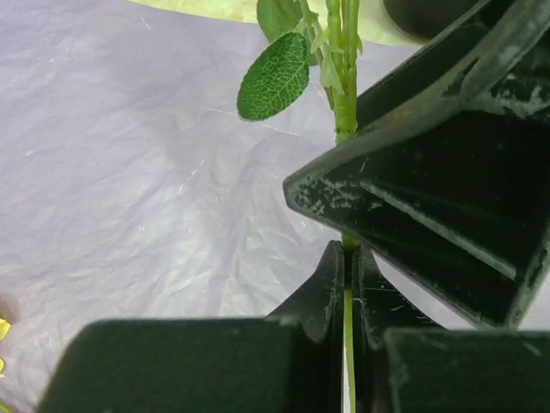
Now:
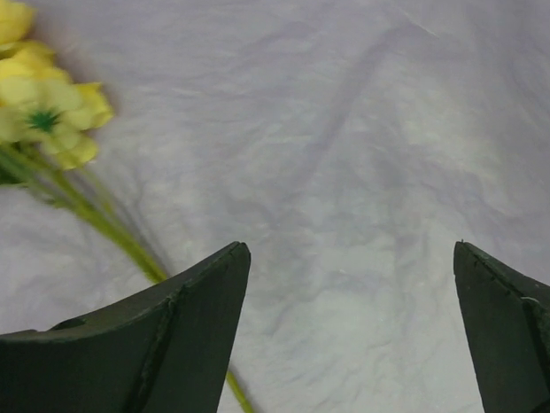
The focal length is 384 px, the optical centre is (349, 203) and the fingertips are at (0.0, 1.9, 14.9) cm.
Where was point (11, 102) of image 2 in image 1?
out of view
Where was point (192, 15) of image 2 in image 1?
[71, 201]
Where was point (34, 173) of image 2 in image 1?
out of view
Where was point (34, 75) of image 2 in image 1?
out of view
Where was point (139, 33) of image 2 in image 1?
[24, 236]
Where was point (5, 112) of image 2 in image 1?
out of view
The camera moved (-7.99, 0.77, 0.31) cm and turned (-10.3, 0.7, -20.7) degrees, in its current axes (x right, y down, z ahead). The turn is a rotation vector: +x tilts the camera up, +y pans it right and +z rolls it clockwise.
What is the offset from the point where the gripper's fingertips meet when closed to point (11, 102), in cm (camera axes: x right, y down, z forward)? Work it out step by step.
Match in image 1: out of view, so can't triangulate
Depth ≈ 21.5 cm
Right of the camera ≈ -19.2 cm
Down from the camera ≈ -5.7 cm
Offset = (right, down, depth) - fingertips = (-19.2, -5.7, 21.5) - (0.0, 1.9, 14.9) = (-19.2, -7.6, 6.6) cm
Between the fingers? no
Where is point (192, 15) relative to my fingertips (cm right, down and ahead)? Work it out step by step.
Match in image 1: (71, 201)
Lens distortion: small
Without the rotation = (71, 201) rotated by (10.3, -0.7, 20.7) degrees = (84, 27)
Shift in x = 84 - 192 = -108 px
Pixels from centre = 84 - 349 = -265 px
Depth = (focal length × move right - pixels from centre × move ahead) / shift = (384 × (-7.99) - (-265) × 0.31) / (-108) = (-3068.16 - (-82.15)) / (-108) = -2986.01 / (-108) = 27.6 cm
Right of the camera ≈ -11.5 cm
Down from the camera ≈ -13.7 cm
Offset = (right, down, depth) - fingertips = (-11.5, -13.7, 27.6) - (0.0, 1.9, 14.9) = (-11.5, -15.6, 12.7) cm
Between the fingers? no
